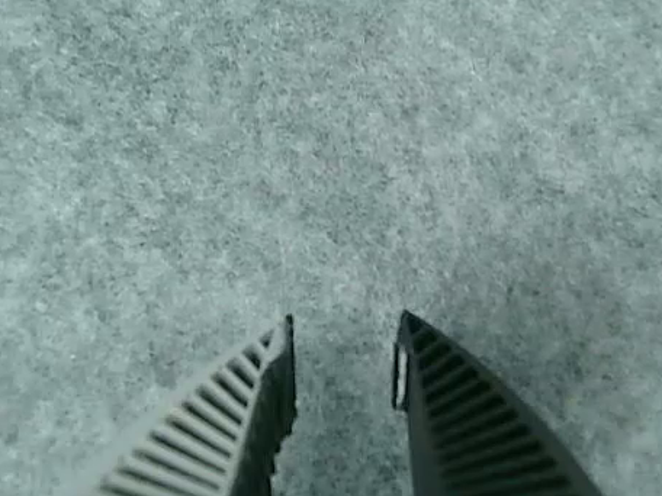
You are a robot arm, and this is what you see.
**Question:** So is pixel 38,329 further from the camera than 80 millimetres, would you say?
**Answer:** Yes.

**Question:** Say the depth of pixel 433,125.
**Answer:** 161 millimetres.

**Question:** Estimate depth: pixel 211,189.
**Answer:** 158 millimetres.

